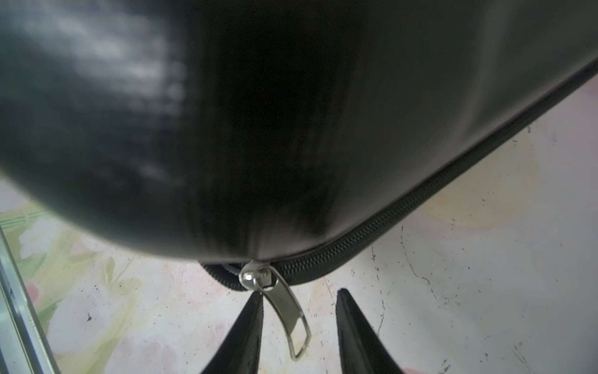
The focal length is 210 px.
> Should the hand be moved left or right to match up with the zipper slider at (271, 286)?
Left, no doubt.
